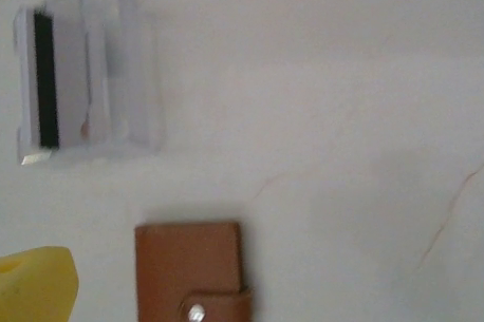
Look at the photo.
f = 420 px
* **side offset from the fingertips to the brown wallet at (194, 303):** 2.1 inches left.
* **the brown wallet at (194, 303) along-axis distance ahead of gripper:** 4.2 inches.
